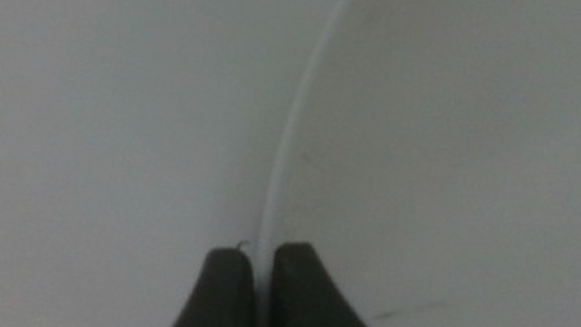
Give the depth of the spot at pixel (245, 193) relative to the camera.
23 centimetres

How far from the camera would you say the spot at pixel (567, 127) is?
20 centimetres

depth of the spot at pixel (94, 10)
22 centimetres

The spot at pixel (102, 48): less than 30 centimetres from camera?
yep

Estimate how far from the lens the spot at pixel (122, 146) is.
22 centimetres

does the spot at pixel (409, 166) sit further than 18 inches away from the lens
nope

